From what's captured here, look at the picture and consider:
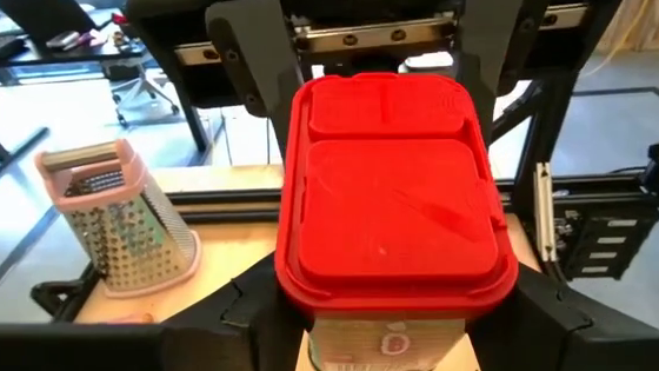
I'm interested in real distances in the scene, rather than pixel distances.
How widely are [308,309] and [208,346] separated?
0.096ft

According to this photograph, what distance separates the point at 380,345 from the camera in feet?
0.295

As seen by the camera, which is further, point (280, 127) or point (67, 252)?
point (67, 252)

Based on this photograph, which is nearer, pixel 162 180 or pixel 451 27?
pixel 451 27

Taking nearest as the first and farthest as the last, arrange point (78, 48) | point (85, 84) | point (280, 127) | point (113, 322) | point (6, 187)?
point (280, 127) < point (113, 322) < point (78, 48) < point (6, 187) < point (85, 84)

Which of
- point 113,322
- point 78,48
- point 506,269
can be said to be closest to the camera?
point 506,269

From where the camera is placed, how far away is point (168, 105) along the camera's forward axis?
9.594ft

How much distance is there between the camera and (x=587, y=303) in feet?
0.213

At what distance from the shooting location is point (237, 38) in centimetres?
14.0

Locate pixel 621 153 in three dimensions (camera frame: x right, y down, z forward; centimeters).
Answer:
(164.9, -18.0, 205.6)

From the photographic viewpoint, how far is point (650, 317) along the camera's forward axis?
130.0cm

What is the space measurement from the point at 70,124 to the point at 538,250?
3260mm

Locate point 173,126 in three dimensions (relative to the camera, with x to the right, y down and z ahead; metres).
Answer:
(-1.094, -0.415, 2.720)

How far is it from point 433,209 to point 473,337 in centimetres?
3.6

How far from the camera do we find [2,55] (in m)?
1.748

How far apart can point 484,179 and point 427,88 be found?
0.029m

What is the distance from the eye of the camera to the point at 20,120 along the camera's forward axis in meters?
2.966

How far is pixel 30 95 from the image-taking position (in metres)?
3.312

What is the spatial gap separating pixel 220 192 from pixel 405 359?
703mm

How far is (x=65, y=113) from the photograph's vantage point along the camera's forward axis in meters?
3.019

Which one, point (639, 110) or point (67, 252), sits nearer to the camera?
point (67, 252)

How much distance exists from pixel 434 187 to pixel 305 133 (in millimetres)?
35

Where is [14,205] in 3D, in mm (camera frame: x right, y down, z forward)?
(-1789, 113, 2225)
